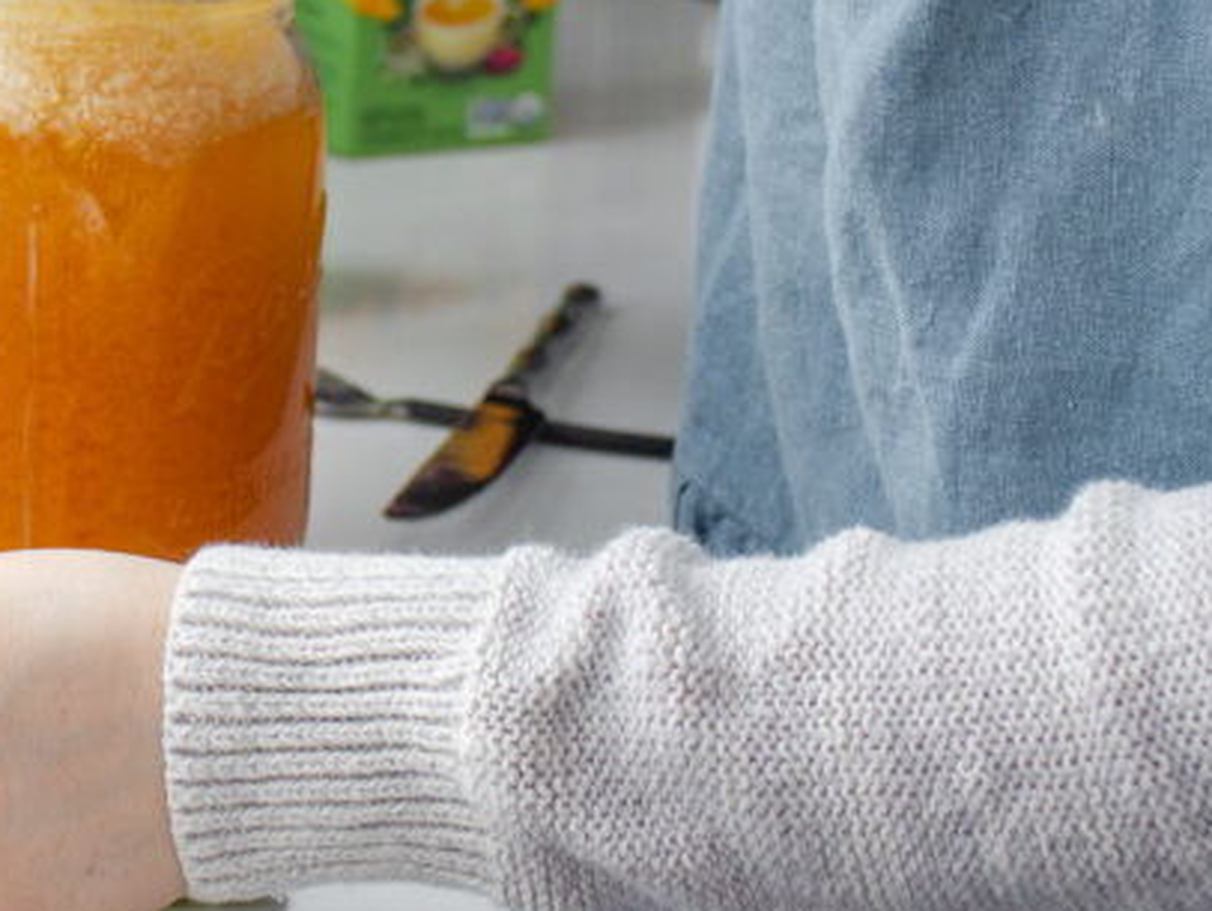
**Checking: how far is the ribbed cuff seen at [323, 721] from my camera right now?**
About 38.2 in.

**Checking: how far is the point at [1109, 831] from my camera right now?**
About 36.6 in.

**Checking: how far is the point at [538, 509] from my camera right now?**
About 49.3 in.

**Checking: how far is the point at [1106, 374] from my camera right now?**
About 39.8 in.

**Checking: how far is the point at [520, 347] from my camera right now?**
About 54.5 in.

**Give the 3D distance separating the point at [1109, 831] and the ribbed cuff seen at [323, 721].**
Around 6.1 in, point to point.

